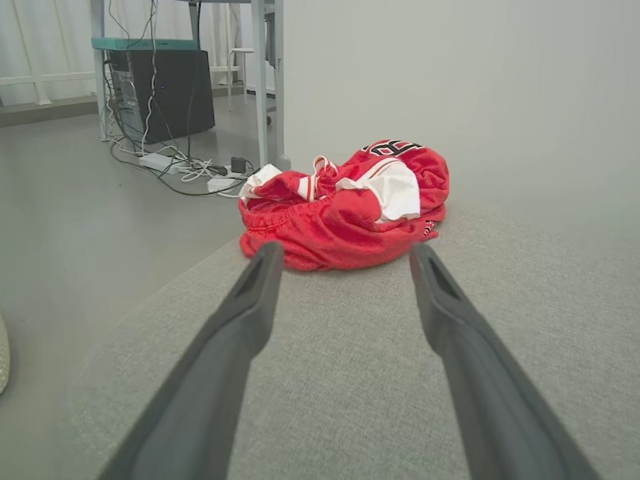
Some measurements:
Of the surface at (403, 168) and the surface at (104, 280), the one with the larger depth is the surface at (104, 280).
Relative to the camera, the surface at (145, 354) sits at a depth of 264mm.
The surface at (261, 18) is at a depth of 1000mm.
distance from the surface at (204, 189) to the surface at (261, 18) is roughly 697mm
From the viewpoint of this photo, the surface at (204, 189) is 1433mm away.
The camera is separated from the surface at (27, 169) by 1587mm.
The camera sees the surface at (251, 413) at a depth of 215mm.
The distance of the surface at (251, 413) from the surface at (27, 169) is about 1919mm.
